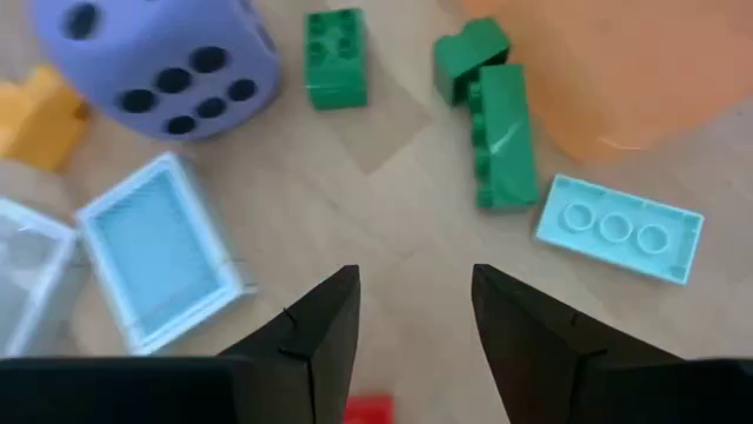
Sorting the small green block seen at (x=500, y=133) and the blue block seen at (x=624, y=229) by pixel row counted from the top, largest first, which ends up first in the list: the small green block seen at (x=500, y=133) or the blue block seen at (x=624, y=229)? the blue block
If the goal is to get the small green block seen at (x=500, y=133) nearer the photo's vertical midline, should I tap its right or left side? right
If the arm is centered on the small green block seen at (x=500, y=133) and needs to be centered on the blue block seen at (x=624, y=229), does it move right or left in the camera view? right
If this photo were printed as a transparency, would the blue block seen at (x=624, y=229) appear on the left or right when viewed face-down? left
